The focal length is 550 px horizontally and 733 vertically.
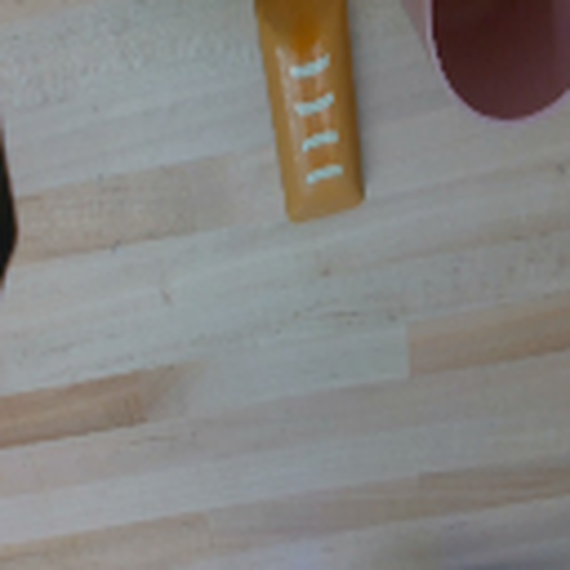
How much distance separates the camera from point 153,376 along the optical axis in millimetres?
391

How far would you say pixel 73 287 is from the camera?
364mm

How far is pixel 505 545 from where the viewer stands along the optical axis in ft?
1.498

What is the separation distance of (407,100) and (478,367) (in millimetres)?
157

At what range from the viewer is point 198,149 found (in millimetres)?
330

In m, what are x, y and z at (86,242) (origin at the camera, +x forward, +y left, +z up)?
(0.352, 0.127, 0.019)

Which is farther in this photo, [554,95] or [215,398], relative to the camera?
[215,398]

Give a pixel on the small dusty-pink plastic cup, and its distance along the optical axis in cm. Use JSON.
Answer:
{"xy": [509, 55], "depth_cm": 25.1}

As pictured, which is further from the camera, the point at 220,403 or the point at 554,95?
the point at 220,403

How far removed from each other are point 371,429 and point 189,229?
177mm

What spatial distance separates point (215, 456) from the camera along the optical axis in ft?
1.375

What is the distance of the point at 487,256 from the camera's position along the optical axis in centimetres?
35.8

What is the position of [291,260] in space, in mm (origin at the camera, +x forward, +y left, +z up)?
(358, -4, 11)

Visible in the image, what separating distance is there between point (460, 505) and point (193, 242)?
0.264m

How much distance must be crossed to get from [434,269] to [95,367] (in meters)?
0.238

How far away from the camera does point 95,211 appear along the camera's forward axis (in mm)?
344

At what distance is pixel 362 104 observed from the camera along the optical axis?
12.58 inches

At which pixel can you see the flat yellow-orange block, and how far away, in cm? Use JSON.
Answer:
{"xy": [309, 113], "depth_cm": 30.1}
